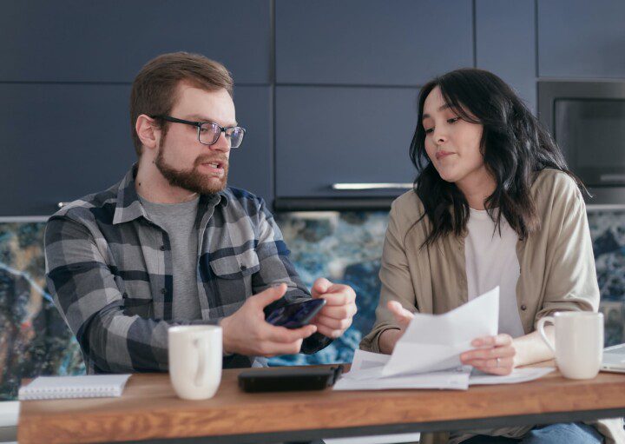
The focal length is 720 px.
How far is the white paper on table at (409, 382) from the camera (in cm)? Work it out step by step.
Edges: (338, 378), (469, 378)
True size: about 20.2 cm
Size in pixels = 469 - 338 = 131 px
Depth = focal length * true size / size in pixels = 720 * 20.2 / 131 = 111.0 cm
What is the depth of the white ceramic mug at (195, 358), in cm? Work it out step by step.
Edges: (195, 325), (195, 400)
True size: about 10.8 cm
Size in pixels = 400 - 325 = 75 px
Depth = focal length * true size / size in pixels = 720 * 10.8 / 75 = 103.7 cm
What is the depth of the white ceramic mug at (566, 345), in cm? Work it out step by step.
Edges: (571, 311), (571, 379)
True size: about 10.9 cm
Size in pixels = 379 - 311 = 68 px
Depth = focal length * true size / size in pixels = 720 * 10.9 / 68 = 115.4 cm
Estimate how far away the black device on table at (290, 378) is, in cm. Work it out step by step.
Edges: (237, 380), (339, 376)
True size: about 15.4 cm
Size in pixels = sqrt((339 - 237)^2 + (380 - 376)^2) = 102 px
Depth = focal length * true size / size in pixels = 720 * 15.4 / 102 = 108.7 cm
